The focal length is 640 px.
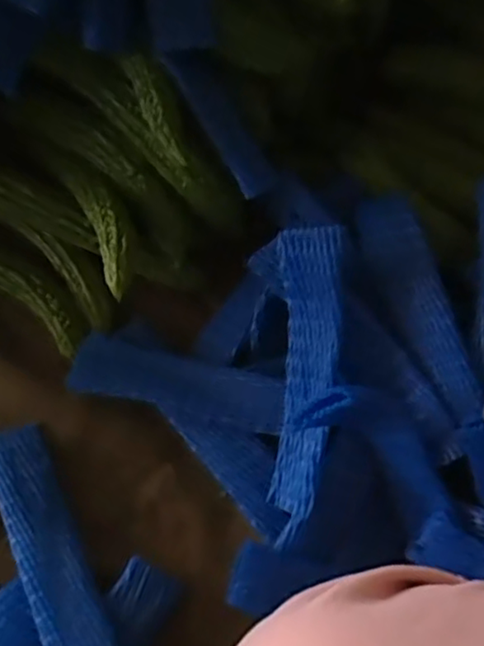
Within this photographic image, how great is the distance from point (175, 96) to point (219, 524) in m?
0.376

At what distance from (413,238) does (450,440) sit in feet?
0.557

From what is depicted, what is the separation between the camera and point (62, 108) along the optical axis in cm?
59.3

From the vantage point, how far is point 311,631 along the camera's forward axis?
0.249 metres

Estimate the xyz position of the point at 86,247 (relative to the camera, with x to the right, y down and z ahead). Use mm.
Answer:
(-151, -73, 622)

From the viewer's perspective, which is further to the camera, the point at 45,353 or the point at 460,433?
the point at 45,353

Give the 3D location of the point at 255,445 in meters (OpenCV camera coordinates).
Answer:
(0.012, 0.109, 0.584)

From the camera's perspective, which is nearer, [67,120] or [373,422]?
[373,422]

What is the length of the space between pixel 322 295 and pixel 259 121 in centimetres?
19.3

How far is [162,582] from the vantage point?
56.3 centimetres

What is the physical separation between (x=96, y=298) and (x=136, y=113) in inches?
7.18

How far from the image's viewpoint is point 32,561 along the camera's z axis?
1.775ft

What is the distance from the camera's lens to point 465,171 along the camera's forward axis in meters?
0.626

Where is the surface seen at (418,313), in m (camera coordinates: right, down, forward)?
(0.147, -0.008, 0.540)

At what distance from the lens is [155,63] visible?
524 mm

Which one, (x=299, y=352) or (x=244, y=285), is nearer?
(x=299, y=352)

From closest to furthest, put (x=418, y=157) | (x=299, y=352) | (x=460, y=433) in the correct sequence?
(x=460, y=433) → (x=299, y=352) → (x=418, y=157)

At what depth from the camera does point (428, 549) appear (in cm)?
54.1

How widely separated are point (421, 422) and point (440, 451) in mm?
28

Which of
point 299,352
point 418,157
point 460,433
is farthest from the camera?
point 418,157

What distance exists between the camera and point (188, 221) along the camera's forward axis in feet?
1.965

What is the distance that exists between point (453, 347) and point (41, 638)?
40.1 centimetres

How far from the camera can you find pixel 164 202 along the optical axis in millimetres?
590
